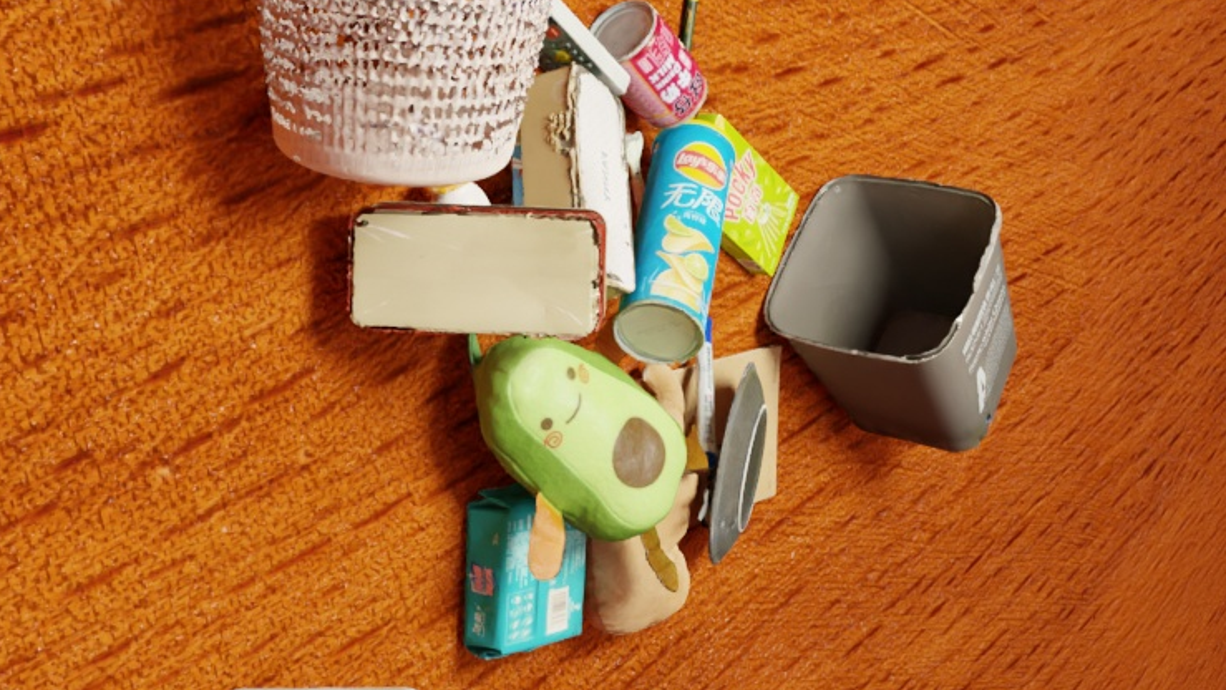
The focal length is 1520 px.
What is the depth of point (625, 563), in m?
1.215
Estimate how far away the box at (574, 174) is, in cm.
112.2
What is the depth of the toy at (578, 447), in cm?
114.2
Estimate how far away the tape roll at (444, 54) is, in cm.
109.3
